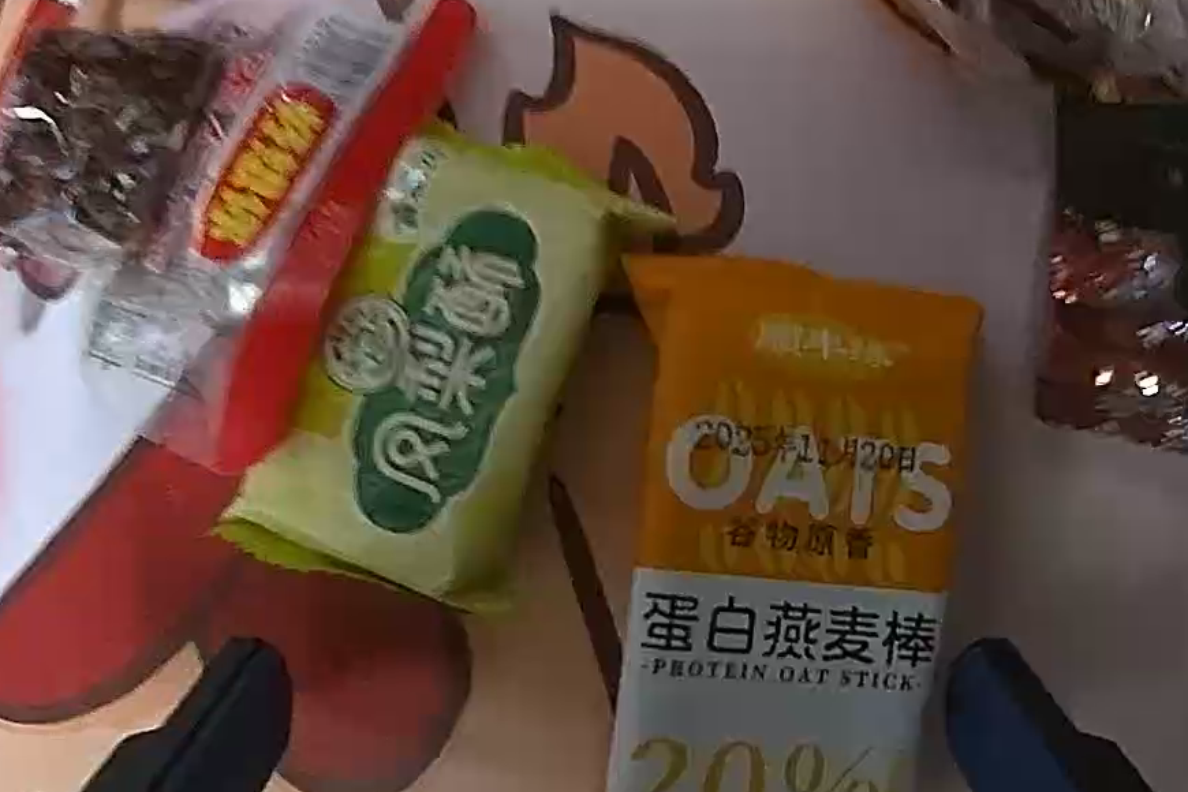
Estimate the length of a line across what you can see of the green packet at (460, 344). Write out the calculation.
Physical span: about 6.4 cm
Endpoints: (356, 571), (548, 153)
Apparent span = sqrt((548 - 356)^2 + (571 - 153)^2) = 460 px
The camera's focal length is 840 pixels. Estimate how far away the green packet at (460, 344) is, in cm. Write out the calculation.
Distance from the camera = focal length * physical span / apparent span = 840 * 6.4 / 460 = 11.7 cm
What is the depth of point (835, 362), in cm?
10.5
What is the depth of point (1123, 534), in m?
0.12
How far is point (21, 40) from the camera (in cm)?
11.3
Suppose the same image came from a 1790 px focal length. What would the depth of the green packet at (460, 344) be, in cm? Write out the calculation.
Distance from the camera = focal length * physical span / apparent span = 1790 * 6.4 / 460 = 24.9 cm
